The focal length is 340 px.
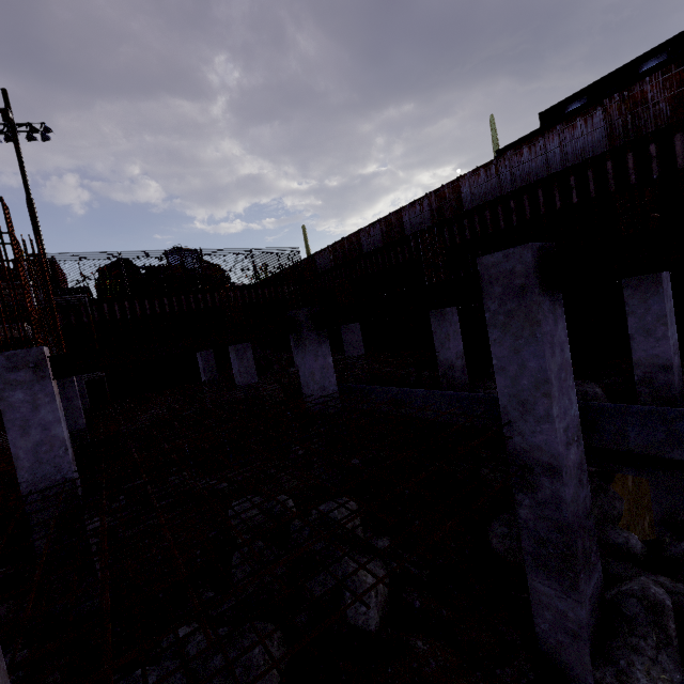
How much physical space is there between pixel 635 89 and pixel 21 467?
18818 millimetres

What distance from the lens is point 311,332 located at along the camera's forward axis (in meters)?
7.77

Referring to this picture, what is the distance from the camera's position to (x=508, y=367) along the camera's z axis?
3.98 meters

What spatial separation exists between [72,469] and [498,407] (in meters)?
7.20

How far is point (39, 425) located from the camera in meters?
5.02

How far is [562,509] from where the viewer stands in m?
3.78

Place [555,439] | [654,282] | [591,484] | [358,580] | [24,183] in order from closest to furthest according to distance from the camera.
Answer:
[555,439]
[358,580]
[591,484]
[654,282]
[24,183]

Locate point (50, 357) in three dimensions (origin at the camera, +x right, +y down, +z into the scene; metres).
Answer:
(-4.57, 0.24, 5.37)

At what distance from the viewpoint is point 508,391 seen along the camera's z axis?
4035mm

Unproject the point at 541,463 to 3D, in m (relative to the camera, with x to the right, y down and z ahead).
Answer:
(2.26, 1.38, 3.88)

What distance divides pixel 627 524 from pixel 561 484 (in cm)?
1213

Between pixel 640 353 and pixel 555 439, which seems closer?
pixel 555 439

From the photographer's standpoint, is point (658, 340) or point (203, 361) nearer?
point (658, 340)

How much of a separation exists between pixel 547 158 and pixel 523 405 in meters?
14.2

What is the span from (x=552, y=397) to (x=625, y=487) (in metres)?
12.1

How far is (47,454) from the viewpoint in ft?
16.6

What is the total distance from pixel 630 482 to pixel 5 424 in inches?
656

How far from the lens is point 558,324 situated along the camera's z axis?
385cm

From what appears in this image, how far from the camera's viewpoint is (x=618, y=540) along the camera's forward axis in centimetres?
527

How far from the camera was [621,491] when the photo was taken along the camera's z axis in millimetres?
12062

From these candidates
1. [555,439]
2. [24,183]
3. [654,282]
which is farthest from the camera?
[24,183]

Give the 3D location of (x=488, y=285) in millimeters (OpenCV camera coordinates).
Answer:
(1714, -654, 3988)
